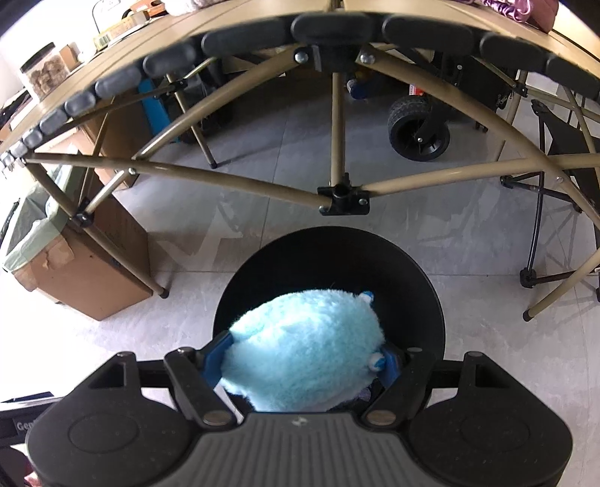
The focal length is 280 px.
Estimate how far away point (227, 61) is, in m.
0.54
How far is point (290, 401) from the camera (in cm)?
9.4
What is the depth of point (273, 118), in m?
0.86
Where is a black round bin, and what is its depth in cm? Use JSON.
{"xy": [355, 261], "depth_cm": 32.1}
